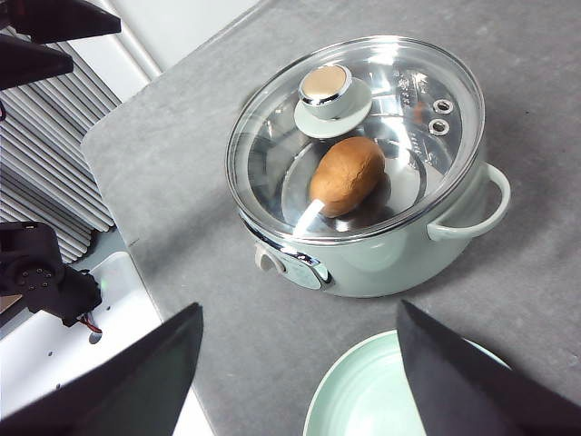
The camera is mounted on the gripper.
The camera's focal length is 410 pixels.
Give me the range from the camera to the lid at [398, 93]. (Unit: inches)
about 16.9 in

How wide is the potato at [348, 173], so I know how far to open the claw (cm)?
about 8.1 cm

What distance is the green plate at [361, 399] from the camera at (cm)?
about 38.3 cm

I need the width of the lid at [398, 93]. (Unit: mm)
about 239 mm

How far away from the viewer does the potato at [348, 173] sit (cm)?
about 40.2 cm

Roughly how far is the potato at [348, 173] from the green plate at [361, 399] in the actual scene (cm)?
about 21.3 cm

